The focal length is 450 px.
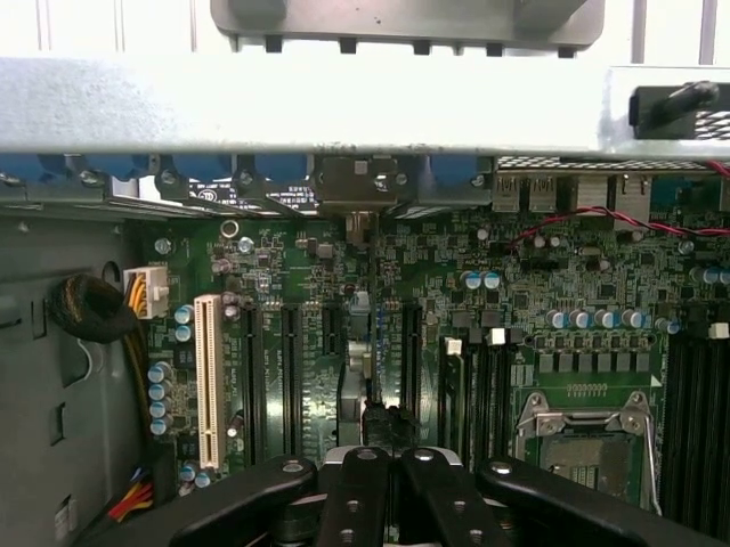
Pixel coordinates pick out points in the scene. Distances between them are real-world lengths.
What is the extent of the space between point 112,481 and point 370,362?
0.454ft

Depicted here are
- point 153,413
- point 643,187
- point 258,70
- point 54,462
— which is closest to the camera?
point 258,70

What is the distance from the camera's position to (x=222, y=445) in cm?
22.9

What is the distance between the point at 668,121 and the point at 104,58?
9.8 centimetres

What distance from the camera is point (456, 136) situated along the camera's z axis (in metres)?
0.078

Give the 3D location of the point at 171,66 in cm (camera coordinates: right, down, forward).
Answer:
(-3.2, -3.6, 7.5)

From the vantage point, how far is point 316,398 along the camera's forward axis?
23.5cm

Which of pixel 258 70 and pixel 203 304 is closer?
pixel 258 70

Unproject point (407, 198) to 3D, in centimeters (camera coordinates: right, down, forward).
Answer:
(1.2, -2.2, 12.1)

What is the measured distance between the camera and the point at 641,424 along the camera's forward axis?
0.240m

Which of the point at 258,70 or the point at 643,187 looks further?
the point at 643,187

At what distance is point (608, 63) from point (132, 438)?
249 mm

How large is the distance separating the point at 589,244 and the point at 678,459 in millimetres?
130

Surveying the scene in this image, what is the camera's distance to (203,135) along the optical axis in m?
0.076

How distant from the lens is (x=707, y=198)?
227mm

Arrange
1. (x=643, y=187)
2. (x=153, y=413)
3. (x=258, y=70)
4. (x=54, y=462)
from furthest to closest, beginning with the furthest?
(x=153, y=413), (x=643, y=187), (x=54, y=462), (x=258, y=70)

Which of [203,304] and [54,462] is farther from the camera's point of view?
[203,304]

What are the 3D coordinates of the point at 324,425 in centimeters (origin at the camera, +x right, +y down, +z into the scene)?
(-2.1, 7.7, 23.6)

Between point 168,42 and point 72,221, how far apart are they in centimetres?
12.1

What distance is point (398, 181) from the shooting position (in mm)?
118

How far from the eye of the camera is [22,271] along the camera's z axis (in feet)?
0.502

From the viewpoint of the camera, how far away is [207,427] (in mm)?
221

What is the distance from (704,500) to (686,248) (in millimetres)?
140
